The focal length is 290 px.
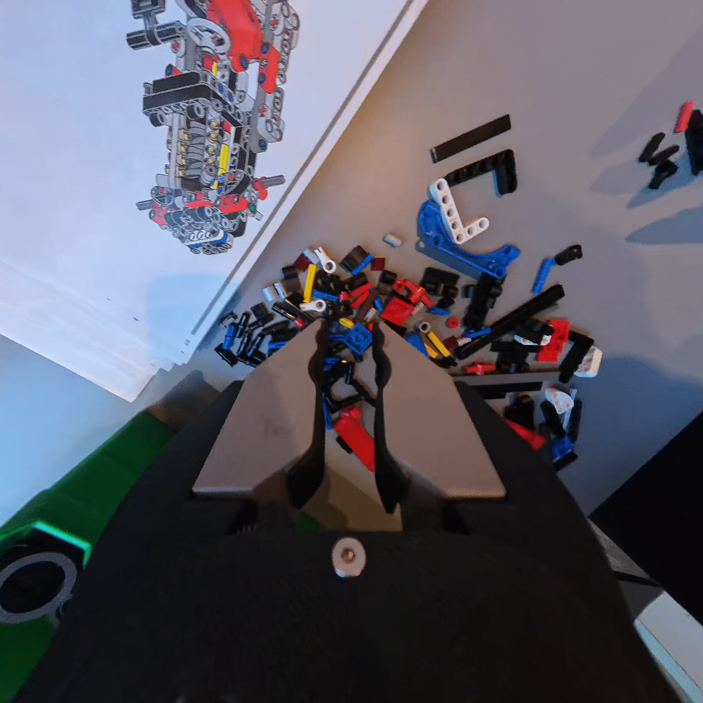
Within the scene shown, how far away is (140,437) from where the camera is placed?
0.569ft

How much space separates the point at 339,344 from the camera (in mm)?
198

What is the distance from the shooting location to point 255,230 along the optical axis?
0.152 metres

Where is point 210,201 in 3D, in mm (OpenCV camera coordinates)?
(-70, -75, 147)

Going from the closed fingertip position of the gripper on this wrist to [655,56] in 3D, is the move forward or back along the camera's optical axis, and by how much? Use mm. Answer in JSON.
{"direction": "forward", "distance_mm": 19}

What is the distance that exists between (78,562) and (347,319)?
0.247m

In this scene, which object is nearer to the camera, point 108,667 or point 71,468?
point 108,667

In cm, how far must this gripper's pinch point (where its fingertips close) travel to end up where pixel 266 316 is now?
6.1

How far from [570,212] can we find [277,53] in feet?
0.635

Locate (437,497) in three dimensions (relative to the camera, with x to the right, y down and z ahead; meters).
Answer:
(0.018, 0.031, 0.063)

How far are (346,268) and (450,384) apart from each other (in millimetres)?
112

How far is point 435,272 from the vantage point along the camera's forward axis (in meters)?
0.193

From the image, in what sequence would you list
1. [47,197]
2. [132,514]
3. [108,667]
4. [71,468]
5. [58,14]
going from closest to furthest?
1. [108,667]
2. [132,514]
3. [58,14]
4. [47,197]
5. [71,468]

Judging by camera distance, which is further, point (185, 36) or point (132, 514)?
point (185, 36)

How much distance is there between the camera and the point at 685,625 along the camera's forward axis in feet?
5.460

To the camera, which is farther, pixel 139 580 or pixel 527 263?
pixel 527 263

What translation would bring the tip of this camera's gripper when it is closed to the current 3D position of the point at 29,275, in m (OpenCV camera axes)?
(-0.167, -0.025, 0.001)

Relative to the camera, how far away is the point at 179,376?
191 mm

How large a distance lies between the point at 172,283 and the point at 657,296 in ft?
1.125

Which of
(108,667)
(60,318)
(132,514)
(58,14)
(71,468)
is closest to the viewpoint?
(108,667)

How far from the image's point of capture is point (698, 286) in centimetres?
23.3

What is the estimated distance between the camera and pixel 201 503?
6.2 cm

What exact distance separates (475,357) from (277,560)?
207mm

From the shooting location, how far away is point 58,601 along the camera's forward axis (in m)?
0.195

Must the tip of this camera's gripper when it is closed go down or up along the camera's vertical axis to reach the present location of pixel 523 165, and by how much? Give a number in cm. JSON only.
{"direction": "up", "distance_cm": 9.9}

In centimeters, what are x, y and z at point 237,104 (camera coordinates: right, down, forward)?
(-5.2, -11.2, 13.4)

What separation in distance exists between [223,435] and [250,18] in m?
0.166
